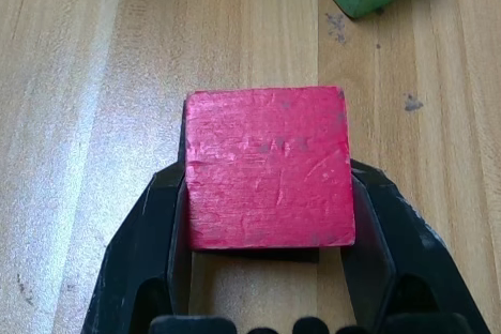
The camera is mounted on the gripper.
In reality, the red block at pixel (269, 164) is 4.2 centimetres wide.
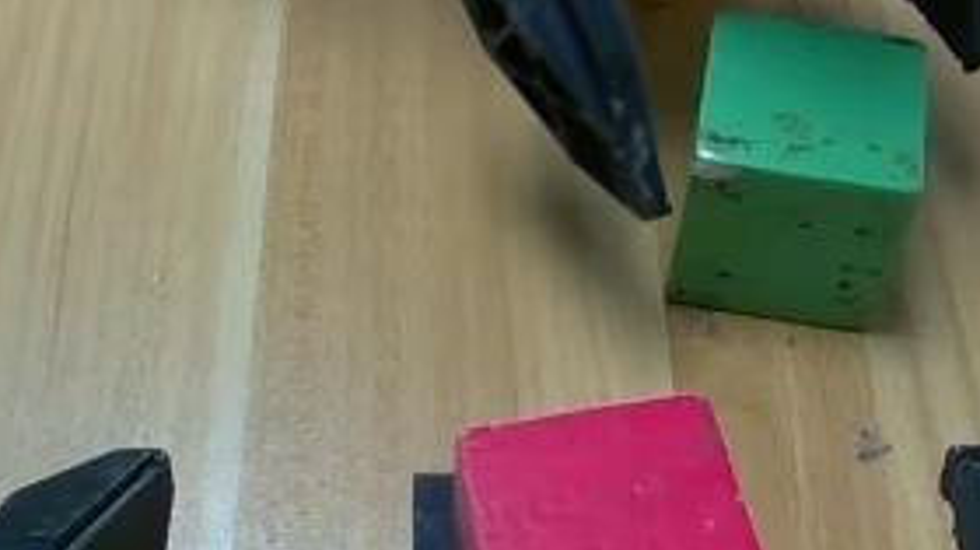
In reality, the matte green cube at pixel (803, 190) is 3.9 centimetres wide.
